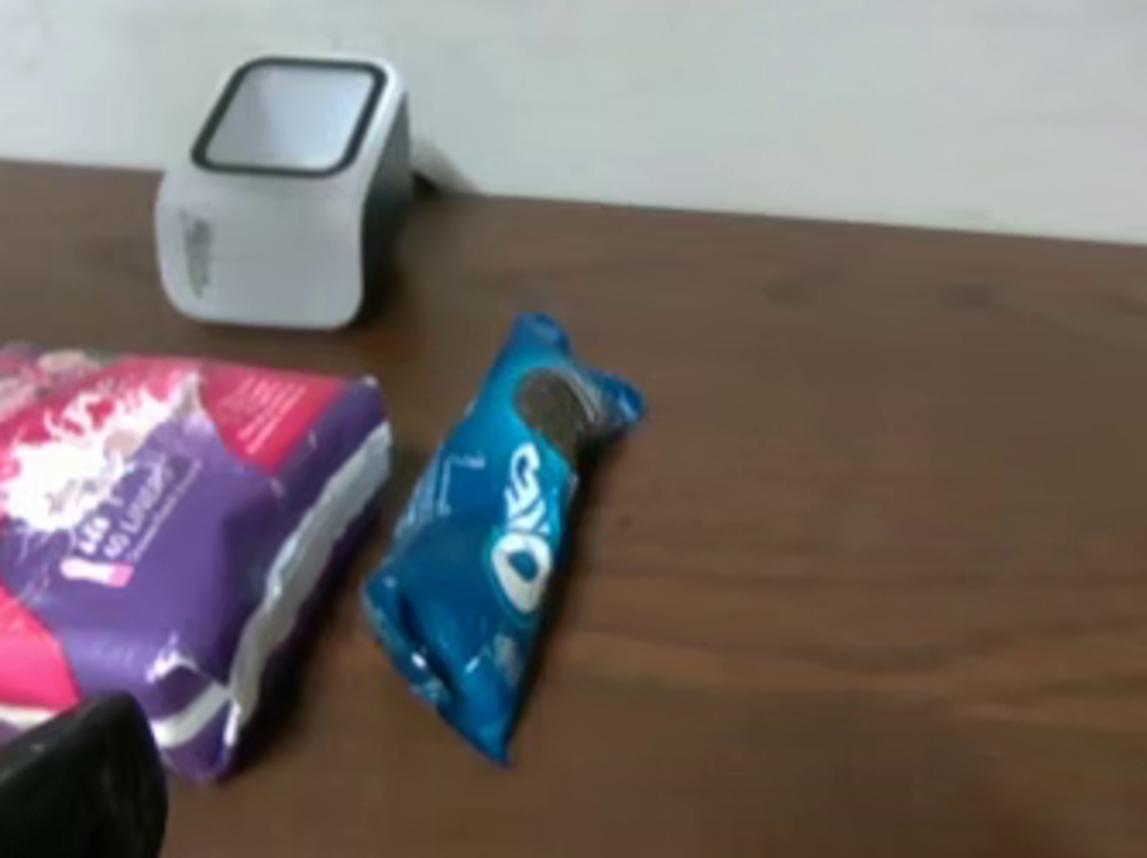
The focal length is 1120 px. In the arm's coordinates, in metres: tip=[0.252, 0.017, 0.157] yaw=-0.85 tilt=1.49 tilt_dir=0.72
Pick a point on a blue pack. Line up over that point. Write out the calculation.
Blue pack: at (455, 602)
Spot straight below the gripper: below the picture
Gap right in the picture ~ -0.063 m
Gap up in the picture ~ 0.165 m
Picture right, in the arm's axes = (cos(yaw), sin(yaw)) = (cos(-0.85), sin(-0.85)) = (0.660, -0.751)
Picture up, in the arm's axes = (-sin(yaw), cos(yaw)) = (0.751, 0.660)
Move = gap right * picture right + gap up * picture up = -0.063 * (0.660, -0.751) + 0.165 * (0.751, 0.660) = (0.082, 0.156) m
New position = tip + move = (0.252, 0.017) + (0.082, 0.156) = (0.334, 0.173) m
Distance to move = sqrt(0.082**2 + 0.156**2) = 0.176 m
Lined up before the move (within 0.02 m)? 0.176 >= 0.02, so no
